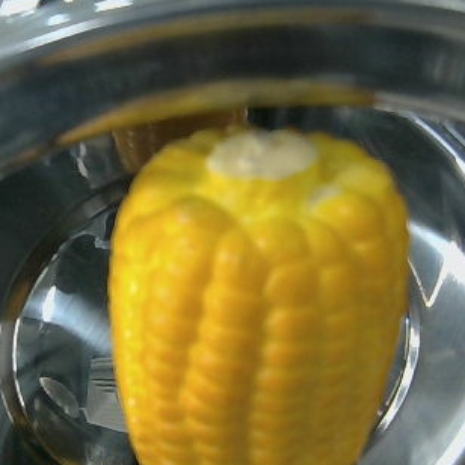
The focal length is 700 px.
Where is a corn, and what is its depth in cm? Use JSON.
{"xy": [260, 274], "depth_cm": 9.9}
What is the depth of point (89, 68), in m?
0.10
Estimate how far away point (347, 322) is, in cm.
10.5
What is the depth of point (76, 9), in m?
0.10
